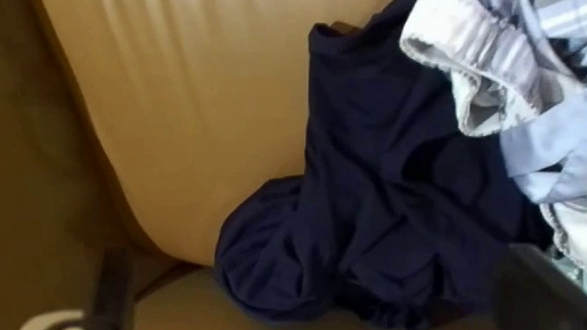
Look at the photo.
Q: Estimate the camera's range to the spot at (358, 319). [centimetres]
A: about 69.2 centimetres
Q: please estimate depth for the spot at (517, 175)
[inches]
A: about 17.9 inches
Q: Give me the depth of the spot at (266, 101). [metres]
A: about 0.610 metres
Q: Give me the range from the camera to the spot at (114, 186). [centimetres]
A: about 82.0 centimetres
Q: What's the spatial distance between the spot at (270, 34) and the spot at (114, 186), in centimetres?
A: about 34.5 centimetres
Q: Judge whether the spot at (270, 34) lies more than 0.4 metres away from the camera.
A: yep
